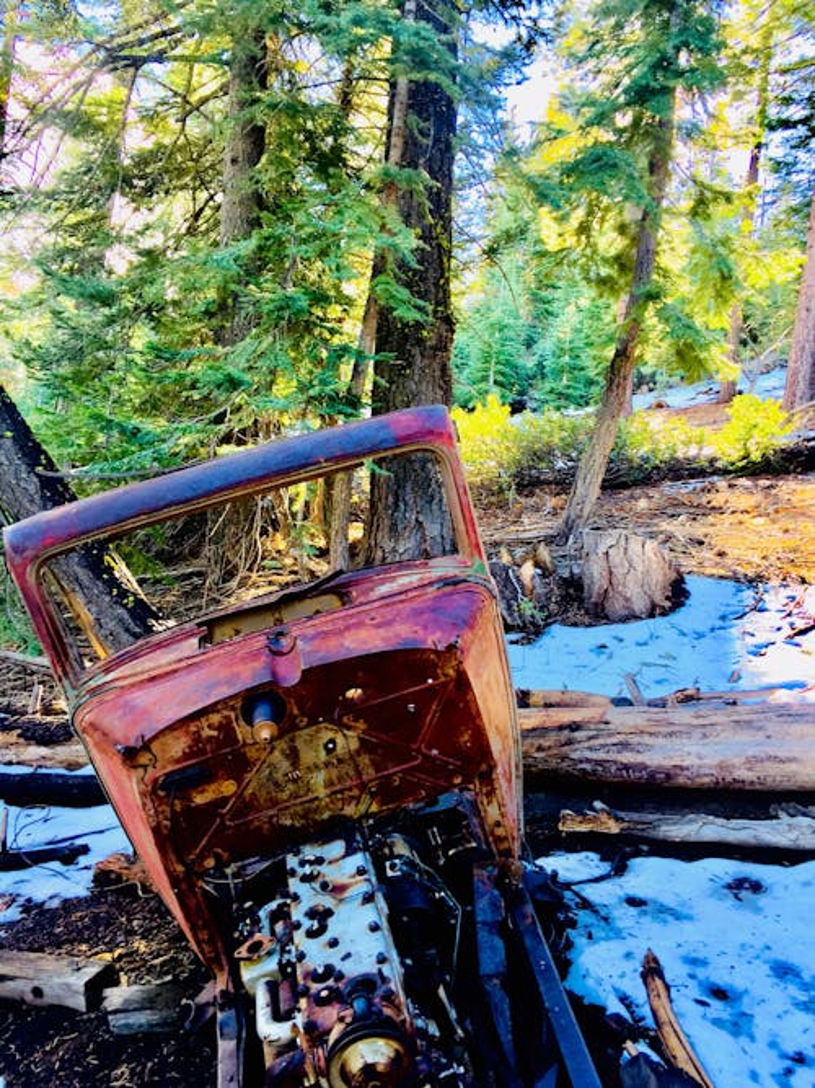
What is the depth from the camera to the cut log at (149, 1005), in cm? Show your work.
Edges: (102, 1009), (185, 1003)
Actual size across the line of sight ≈ 33.6 cm
Size in the image = √((185 - 102)² + (1009 - 1003)²) = 83 px
Focal length ≈ 680 px
Distance = focal length · actual size / size in the image = 680 · 33.6 / 83 = 275.3 cm
